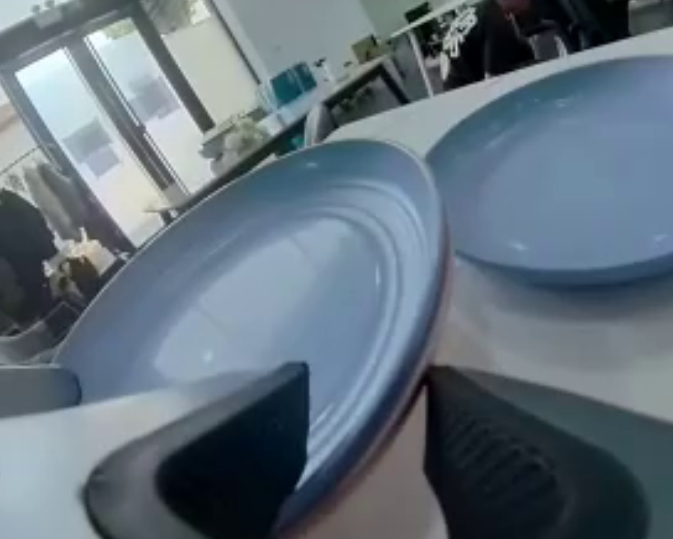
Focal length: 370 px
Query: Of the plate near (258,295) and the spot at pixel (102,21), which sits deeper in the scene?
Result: the spot at pixel (102,21)
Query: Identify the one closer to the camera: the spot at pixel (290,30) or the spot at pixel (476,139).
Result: the spot at pixel (476,139)
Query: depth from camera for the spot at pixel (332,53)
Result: 16.0 feet
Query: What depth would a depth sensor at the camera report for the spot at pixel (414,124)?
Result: 1.5 feet
